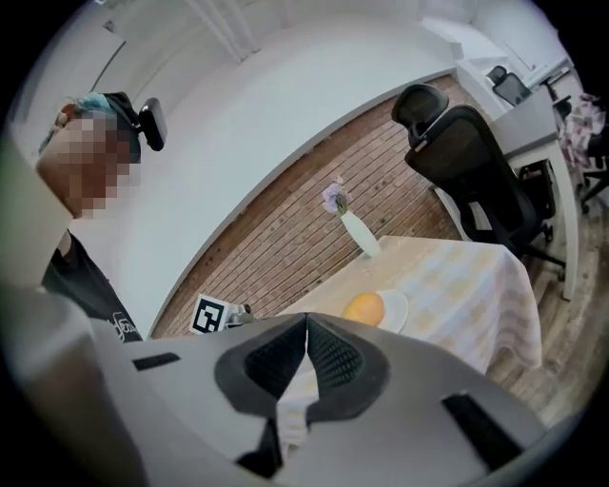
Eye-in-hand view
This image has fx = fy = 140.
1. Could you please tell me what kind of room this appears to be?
It appears to be an indoor office or workspace with white and brick-patterned walls.
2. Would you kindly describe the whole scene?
A gripper's jaws are in the foreground, facing a table with a checked cloth, a pale vase holding a purple flower, and a rounded orange-yellow item by a white plate. Black mesh office chairs and a desk are on the right, and a person with a blurred face wearing a head-mounted device is on the left. A brick-patterned wall runs behind the table.
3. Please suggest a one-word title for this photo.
Workspace
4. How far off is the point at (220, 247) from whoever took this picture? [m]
1.027 meters.
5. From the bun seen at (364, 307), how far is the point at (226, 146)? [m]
1.203 meters.
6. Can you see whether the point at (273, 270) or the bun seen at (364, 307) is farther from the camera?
The point at (273, 270).
